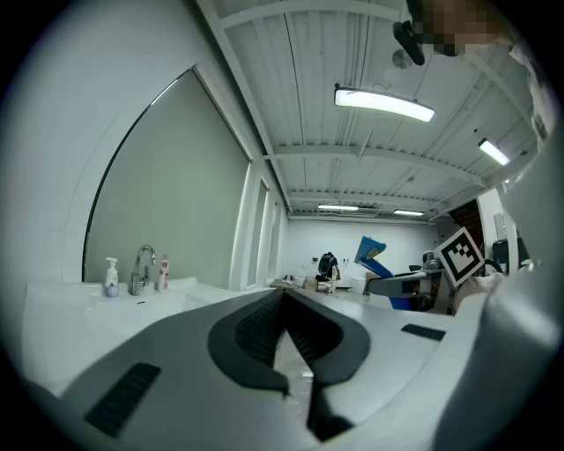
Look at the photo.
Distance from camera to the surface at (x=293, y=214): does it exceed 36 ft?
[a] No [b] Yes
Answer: [a]
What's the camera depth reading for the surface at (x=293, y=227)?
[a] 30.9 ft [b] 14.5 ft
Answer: [b]
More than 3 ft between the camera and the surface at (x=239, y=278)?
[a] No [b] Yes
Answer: [b]
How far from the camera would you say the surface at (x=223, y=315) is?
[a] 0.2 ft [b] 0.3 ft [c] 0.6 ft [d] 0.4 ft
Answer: [a]
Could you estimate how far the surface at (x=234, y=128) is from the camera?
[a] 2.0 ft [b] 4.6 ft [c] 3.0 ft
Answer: [b]
